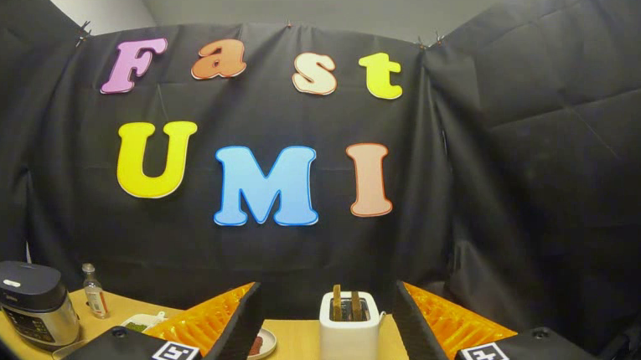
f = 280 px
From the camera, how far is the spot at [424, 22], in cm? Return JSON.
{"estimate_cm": 165.3}
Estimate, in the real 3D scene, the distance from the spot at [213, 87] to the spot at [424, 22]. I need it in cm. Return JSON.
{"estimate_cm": 170.9}
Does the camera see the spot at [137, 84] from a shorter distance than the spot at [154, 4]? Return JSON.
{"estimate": true}
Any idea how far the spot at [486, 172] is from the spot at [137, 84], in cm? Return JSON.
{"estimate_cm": 151.8}
